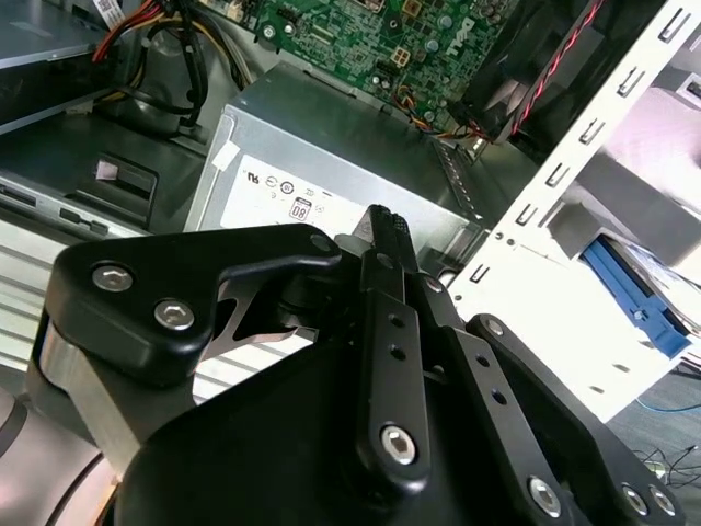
Question: Is the point at (551, 175) farther from the camera than the point at (223, 205), or is it the other way around?
Answer: the point at (223, 205)

Question: what is distance between the point at (606, 466) and the point at (632, 422)
(Unit: cm) A rough figure will do. Don't use digits.
Answer: two hundred seven centimetres

Question: Determine whether the point at (198, 447) is positioned at a distance of less than 4 centimetres from the camera. Answer yes or no.
Answer: no

Question: How far apart, point to point, are the point at (223, 205) and the point at (604, 199) (cm)? A rough figure will do. Don't use digits.
Answer: twenty-nine centimetres

Question: At what distance from the camera does the point at (31, 382) appear (cm)? A rough figure will do. Don't use digits.
Answer: eight centimetres

